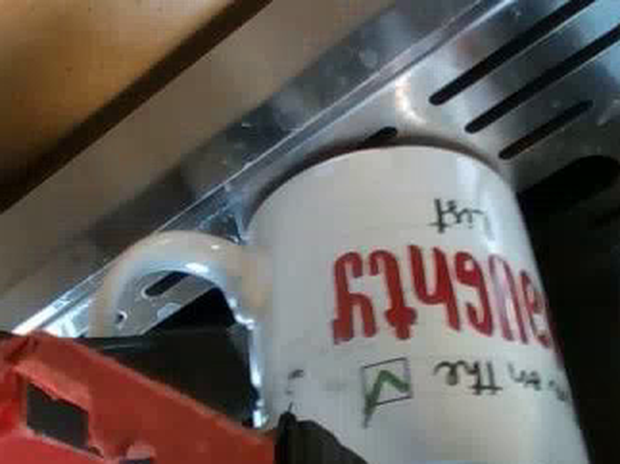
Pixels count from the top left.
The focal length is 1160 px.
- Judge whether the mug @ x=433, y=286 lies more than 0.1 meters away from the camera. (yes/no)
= Yes.
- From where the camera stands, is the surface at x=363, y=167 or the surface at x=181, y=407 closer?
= surface at x=181, y=407
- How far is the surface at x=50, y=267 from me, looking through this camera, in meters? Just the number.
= 0.348
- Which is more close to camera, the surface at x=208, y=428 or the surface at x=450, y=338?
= surface at x=208, y=428
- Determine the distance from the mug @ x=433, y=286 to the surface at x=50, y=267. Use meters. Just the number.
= 0.126
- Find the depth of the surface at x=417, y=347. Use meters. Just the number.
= 0.268
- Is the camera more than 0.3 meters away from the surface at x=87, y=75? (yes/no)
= Yes.
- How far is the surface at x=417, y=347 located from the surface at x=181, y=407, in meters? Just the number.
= 0.113
